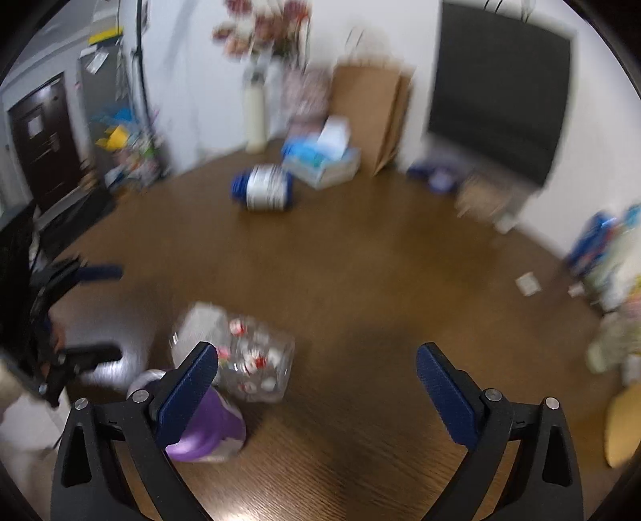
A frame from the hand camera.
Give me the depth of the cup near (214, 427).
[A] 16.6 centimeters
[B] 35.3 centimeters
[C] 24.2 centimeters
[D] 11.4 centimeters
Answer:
[D] 11.4 centimeters
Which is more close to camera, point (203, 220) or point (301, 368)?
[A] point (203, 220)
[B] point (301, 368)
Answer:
[B] point (301, 368)
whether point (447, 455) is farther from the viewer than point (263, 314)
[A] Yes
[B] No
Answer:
[B] No
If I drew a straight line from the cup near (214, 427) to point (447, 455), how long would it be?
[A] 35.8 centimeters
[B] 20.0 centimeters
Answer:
[B] 20.0 centimeters
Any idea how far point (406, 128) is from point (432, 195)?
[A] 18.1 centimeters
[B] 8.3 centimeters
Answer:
[A] 18.1 centimeters
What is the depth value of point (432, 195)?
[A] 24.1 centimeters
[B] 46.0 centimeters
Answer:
[B] 46.0 centimeters
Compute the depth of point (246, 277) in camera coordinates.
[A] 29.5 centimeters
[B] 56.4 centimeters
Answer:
[A] 29.5 centimeters
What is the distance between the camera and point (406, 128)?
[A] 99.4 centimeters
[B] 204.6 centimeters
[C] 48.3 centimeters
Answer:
[C] 48.3 centimeters
